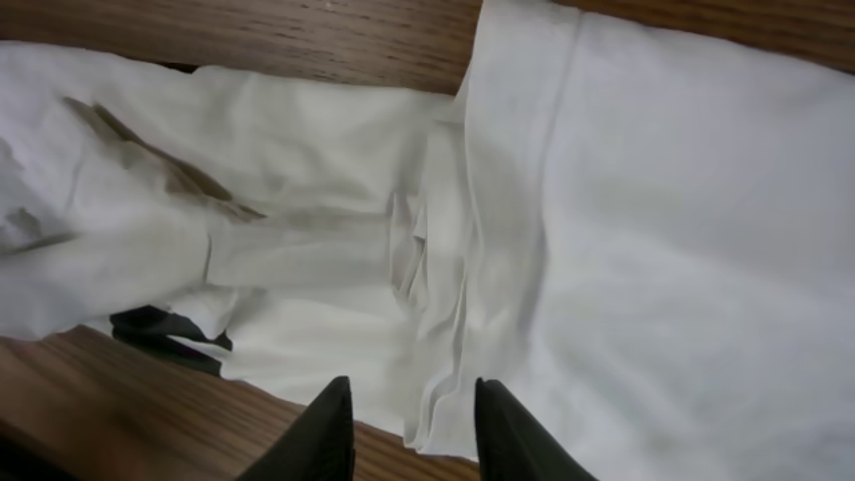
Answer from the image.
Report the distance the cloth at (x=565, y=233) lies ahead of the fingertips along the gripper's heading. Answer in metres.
0.070 m.
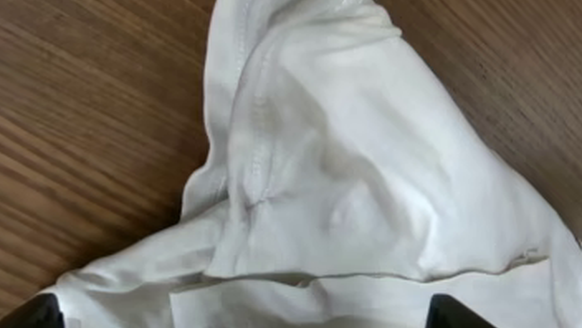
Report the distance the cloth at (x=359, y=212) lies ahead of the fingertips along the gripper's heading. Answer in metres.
0.100 m.
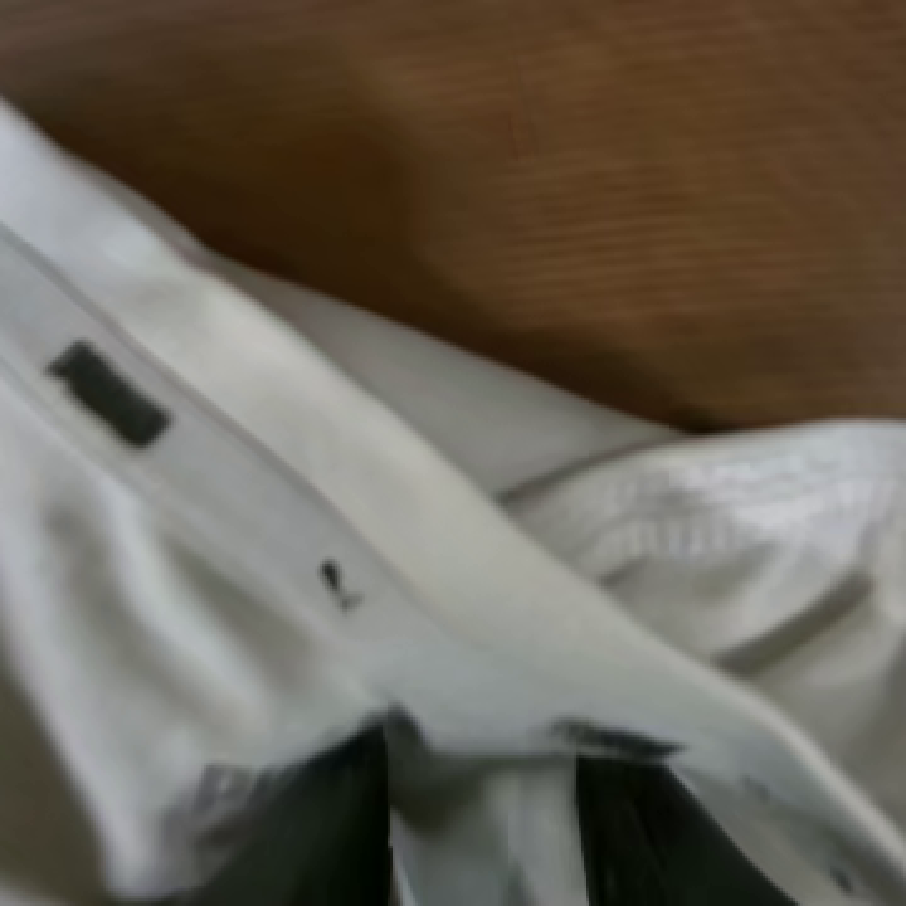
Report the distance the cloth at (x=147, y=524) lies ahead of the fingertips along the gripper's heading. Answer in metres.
0.024 m.
